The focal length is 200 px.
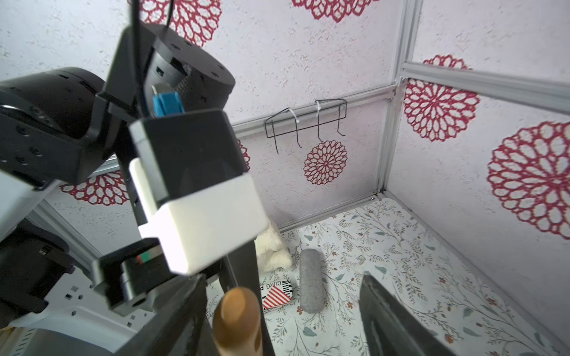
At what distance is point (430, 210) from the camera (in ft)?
2.127

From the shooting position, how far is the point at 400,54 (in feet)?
1.879

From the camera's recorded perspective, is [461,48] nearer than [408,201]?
Yes

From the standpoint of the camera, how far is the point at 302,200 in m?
0.778

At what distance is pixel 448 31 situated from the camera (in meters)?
0.469

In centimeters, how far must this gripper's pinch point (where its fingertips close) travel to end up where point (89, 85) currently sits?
21.2

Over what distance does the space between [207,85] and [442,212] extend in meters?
0.739

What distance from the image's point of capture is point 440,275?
0.532 metres

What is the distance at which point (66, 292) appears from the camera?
0.275 metres

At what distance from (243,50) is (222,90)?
39.8cm

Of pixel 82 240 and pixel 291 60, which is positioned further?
pixel 82 240

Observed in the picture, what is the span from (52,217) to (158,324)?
0.730 metres

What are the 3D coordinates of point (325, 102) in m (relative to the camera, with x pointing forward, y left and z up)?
(0.578, -0.123, 0.194)

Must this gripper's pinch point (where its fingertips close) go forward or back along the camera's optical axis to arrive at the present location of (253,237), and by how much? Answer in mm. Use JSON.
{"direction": "back", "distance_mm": 25}

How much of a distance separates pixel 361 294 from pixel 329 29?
0.573m

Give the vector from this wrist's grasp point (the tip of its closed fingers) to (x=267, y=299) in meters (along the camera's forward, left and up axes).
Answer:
(0.418, 0.039, -0.250)

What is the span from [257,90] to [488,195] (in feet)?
2.034

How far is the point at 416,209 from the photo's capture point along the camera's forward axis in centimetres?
70.4

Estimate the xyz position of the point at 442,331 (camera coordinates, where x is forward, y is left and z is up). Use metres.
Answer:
(0.442, -0.355, -0.326)

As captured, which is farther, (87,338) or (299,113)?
(299,113)

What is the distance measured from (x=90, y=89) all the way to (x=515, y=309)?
82.6 centimetres

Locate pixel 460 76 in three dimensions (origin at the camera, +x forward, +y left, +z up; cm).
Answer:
(44.1, -39.6, 20.2)

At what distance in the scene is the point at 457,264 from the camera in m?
0.546

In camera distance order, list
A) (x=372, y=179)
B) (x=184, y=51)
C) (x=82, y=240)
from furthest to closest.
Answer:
(x=372, y=179), (x=82, y=240), (x=184, y=51)

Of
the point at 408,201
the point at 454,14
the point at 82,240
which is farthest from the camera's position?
the point at 408,201

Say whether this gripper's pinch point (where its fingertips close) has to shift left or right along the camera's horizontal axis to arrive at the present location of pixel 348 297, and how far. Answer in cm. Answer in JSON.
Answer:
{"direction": "right", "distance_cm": 17.2}

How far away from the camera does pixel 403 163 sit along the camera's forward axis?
2.330ft
